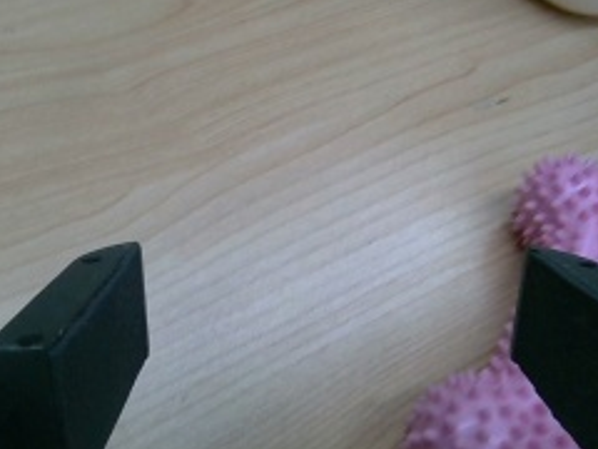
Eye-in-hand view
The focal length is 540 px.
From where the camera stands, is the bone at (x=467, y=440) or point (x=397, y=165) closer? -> The bone at (x=467, y=440)
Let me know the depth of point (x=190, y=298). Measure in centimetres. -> 16.4 cm
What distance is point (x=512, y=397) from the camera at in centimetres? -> 12.4 cm
